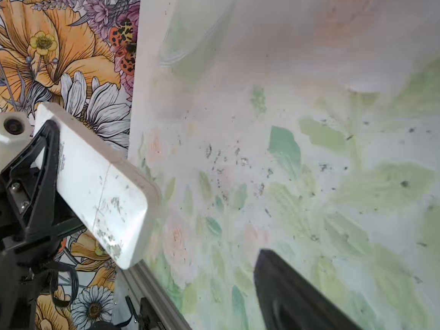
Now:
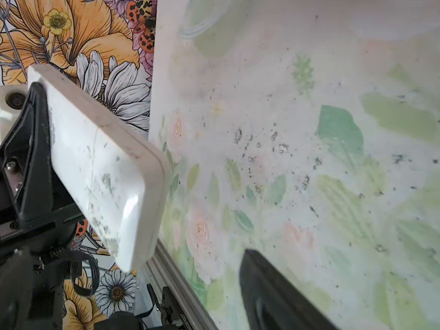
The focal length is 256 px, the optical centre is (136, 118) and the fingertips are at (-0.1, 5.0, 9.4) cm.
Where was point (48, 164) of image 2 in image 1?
[53, 186]
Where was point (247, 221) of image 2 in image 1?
[216, 226]
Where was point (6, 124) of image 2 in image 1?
[3, 148]
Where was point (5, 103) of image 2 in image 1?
[3, 128]
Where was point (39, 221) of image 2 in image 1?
[40, 234]
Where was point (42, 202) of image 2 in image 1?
[45, 218]
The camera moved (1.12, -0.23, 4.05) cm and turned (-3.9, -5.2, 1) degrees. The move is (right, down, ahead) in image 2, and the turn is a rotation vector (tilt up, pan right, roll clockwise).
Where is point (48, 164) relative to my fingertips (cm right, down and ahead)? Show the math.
Match in image 1: (53, 186)
Lens distortion: small
With the camera's turn undone = (53, 186) rotated by (3.9, 5.2, -1) degrees = (80, 167)
Parallax in x = 80 - 48 = 32 px
Pixels from centre = 80 - 136 = -56 px
Depth = (focal length * move right - pixels from centre * move ahead) / parallax = (256 * 1.12 - (-56) * 4.05) / 32 = (286.72 - (-226.8)) / 32 = 513.52 / 32 = 16.0 cm
Right of the camera ~ -5.5 cm
Down from the camera ~ 2.6 cm
Offset = (right, down, depth) - fingertips = (-5.5, 2.6, 16.0) - (-0.1, 5.0, 9.4) = (-5.4, -2.4, 6.6) cm
Would the fingertips close on that exact spot? no
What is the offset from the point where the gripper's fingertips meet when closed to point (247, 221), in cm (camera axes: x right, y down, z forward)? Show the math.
Match in image 1: (216, 226)
Lens distortion: small, but non-square pixels can throw off triangulation
Depth ~ 29.6 cm
Right of the camera ~ 12.9 cm
Down from the camera ~ 11.1 cm
Offset = (right, down, depth) - fingertips = (12.9, 11.1, 29.6) - (-0.1, 5.0, 9.4) = (13.0, 6.1, 20.2) cm
Would the fingertips close on that exact spot? no
